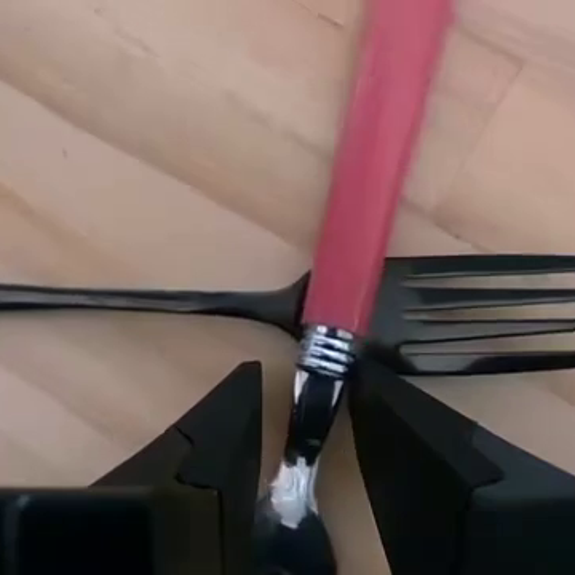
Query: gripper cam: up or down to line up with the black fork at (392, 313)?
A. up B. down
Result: A. up
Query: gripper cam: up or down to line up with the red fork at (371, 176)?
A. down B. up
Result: B. up
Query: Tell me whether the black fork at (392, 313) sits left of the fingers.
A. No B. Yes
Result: A. No
